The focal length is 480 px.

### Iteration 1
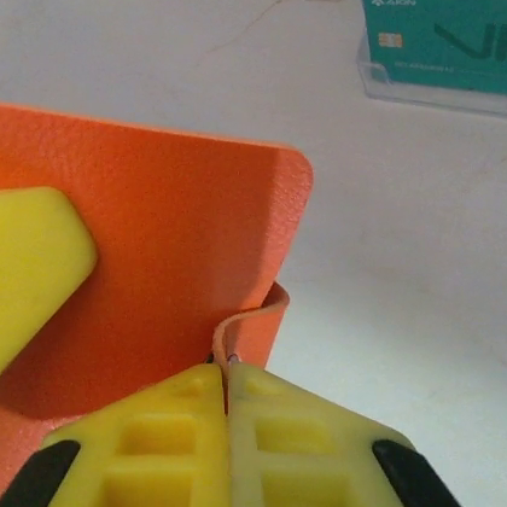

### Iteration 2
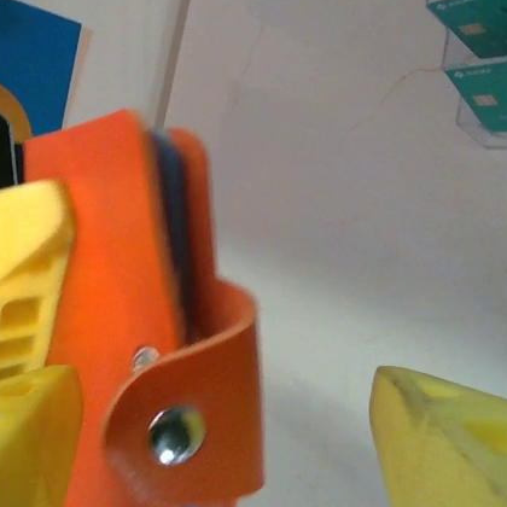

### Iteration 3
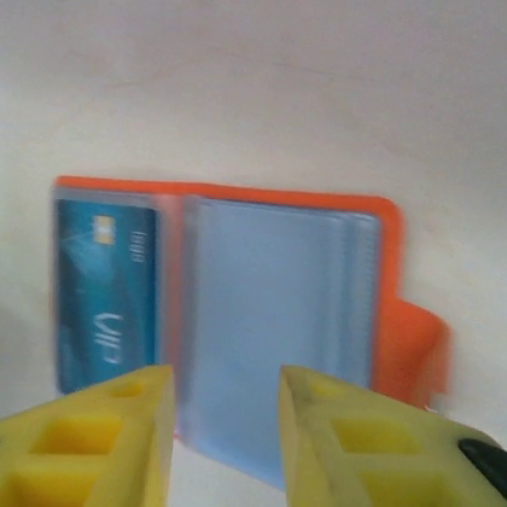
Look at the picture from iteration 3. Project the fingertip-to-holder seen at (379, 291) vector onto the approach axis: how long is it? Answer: ~5.2 centimetres
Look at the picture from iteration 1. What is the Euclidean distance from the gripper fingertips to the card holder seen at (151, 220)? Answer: ~3.7 centimetres
